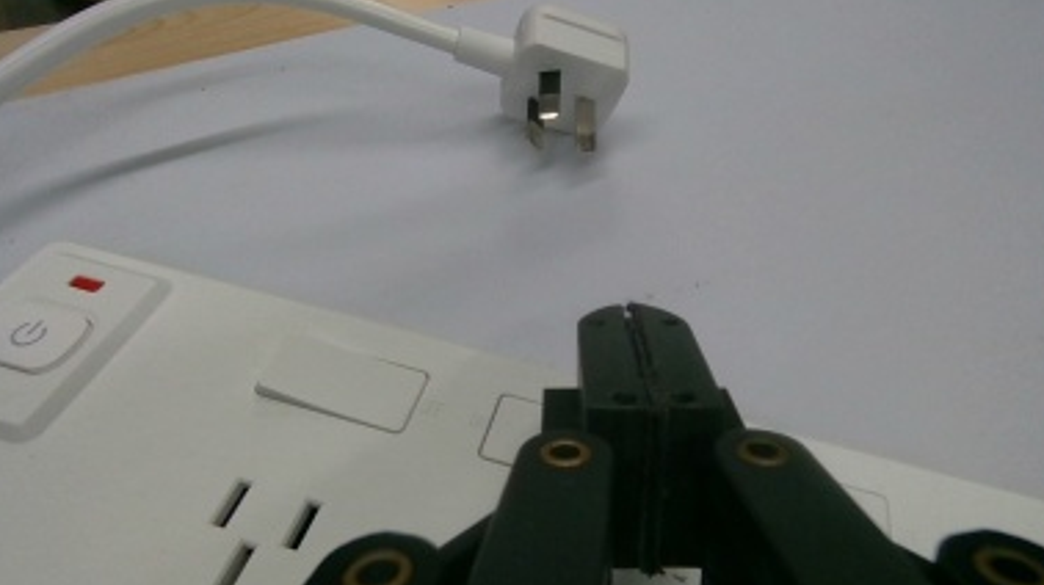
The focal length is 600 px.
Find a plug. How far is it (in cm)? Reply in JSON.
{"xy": [564, 81], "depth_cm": 18.4}
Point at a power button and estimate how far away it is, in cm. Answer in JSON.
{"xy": [34, 329], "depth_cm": 11.2}
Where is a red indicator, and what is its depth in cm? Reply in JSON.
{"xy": [84, 282], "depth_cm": 12.1}
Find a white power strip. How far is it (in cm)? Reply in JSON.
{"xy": [227, 426], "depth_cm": 10.6}
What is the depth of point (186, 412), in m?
0.11
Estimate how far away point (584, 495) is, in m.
0.06
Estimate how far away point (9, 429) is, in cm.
10.1
